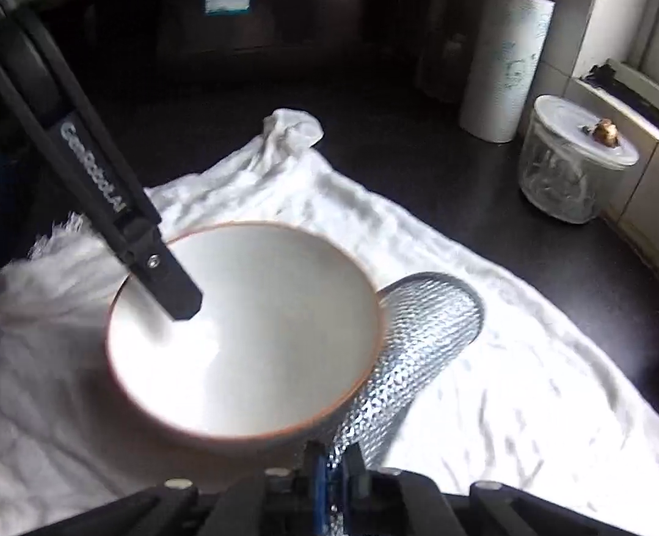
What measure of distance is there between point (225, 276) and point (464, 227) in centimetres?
21.3

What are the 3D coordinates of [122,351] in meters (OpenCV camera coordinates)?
(-0.085, 0.032, 0.171)

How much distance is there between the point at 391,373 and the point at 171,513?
99mm

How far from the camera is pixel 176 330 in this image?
0.628ft

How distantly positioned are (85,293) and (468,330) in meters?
0.223

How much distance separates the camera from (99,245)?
0.946ft

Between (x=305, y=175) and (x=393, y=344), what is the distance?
227 mm

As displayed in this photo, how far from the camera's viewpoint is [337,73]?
1.735 feet

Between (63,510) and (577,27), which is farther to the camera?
(577,27)

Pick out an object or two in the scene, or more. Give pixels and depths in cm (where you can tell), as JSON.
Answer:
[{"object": "lidded glass jar", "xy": [571, 161]}, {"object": "white towel", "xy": [516, 399], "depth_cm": 23.0}, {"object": "silver scouring cloth", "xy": [412, 350], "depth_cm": 16.1}, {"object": "white bowl", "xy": [247, 332], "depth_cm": 19.6}, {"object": "paper roll", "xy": [507, 63], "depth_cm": 41.6}]

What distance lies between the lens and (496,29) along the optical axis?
0.401 m

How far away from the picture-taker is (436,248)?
315 millimetres

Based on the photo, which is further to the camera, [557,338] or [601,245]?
[601,245]

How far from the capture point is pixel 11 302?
0.242 metres

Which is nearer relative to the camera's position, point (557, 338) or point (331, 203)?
point (557, 338)

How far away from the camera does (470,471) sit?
0.197 meters

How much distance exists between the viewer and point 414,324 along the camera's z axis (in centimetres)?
16.9

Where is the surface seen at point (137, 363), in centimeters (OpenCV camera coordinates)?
(-8.1, 3.8, 17.6)
